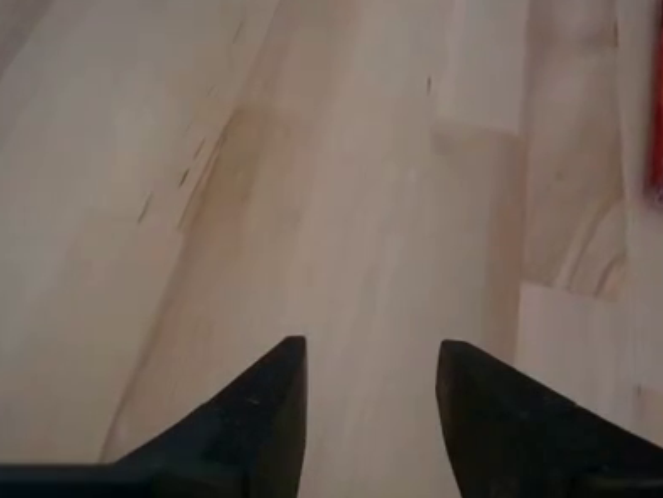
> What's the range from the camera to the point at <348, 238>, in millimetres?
227
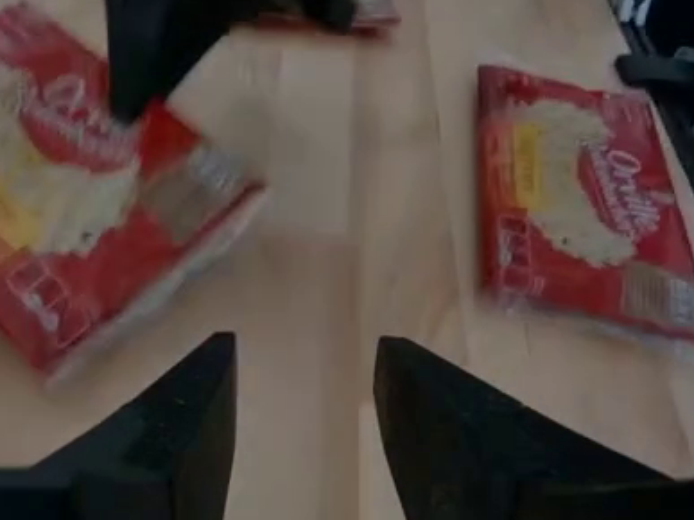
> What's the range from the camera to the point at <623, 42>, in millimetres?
435
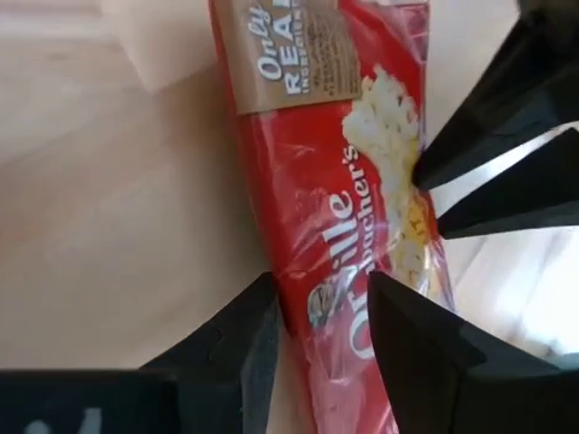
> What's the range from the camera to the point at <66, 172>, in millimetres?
82
